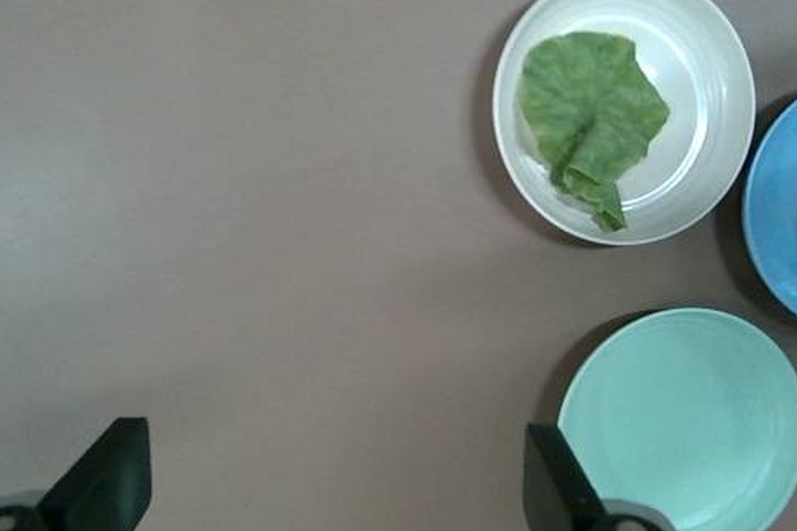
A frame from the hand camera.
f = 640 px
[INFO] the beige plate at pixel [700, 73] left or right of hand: right
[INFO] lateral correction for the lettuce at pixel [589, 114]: right
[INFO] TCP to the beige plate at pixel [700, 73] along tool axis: 322 millimetres
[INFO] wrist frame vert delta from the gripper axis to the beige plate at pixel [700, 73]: 139 millimetres up
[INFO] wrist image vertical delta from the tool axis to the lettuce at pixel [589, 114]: 107 millimetres up
